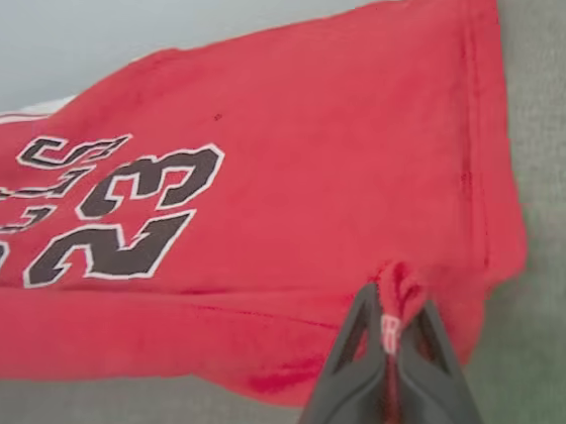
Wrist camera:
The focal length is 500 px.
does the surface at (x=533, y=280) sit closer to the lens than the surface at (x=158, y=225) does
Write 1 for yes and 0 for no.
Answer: 1
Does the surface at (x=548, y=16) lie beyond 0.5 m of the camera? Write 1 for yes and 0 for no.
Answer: 0
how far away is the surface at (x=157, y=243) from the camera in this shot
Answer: 0.24 m
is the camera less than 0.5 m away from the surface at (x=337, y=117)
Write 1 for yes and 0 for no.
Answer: 1
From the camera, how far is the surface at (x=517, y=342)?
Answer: 0.16 m
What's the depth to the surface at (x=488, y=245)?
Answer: 0.17 m
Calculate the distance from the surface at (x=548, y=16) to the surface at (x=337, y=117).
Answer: 0.12 m
